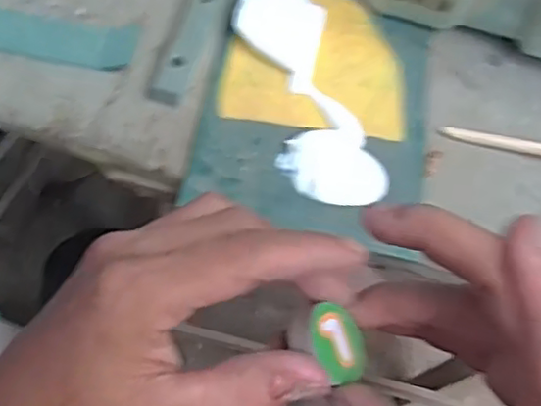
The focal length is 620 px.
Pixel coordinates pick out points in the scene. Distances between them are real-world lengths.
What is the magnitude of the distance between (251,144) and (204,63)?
0.223 ft

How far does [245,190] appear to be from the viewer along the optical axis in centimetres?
37.6

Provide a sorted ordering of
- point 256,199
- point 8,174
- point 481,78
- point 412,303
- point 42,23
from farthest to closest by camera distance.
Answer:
point 8,174, point 481,78, point 42,23, point 256,199, point 412,303

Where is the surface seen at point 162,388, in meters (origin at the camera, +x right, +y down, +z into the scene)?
(-0.036, 0.061, 0.207)

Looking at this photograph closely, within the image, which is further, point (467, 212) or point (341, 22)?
point (341, 22)

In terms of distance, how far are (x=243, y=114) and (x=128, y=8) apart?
0.119 meters

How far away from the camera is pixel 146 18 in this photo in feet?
1.398

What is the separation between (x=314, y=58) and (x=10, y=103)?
207 mm

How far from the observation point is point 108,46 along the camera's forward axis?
1.356ft

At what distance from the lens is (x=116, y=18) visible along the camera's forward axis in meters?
0.422

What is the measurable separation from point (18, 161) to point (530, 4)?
0.812 m

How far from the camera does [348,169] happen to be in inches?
15.51

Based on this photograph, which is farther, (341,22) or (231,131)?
(341,22)

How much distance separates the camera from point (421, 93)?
0.436 m

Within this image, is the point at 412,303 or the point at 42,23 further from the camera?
the point at 42,23

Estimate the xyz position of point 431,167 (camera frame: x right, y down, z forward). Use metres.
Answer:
(0.100, -0.024, 0.410)

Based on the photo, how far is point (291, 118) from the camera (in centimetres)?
40.9

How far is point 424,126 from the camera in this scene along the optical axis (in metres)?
0.424

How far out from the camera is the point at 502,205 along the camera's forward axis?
1.341 ft

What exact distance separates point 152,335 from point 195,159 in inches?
7.87

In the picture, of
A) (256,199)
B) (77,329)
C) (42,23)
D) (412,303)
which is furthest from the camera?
(42,23)

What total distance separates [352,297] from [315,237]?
0.042 m

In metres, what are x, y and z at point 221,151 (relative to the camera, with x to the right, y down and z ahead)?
(-0.031, -0.033, 0.393)
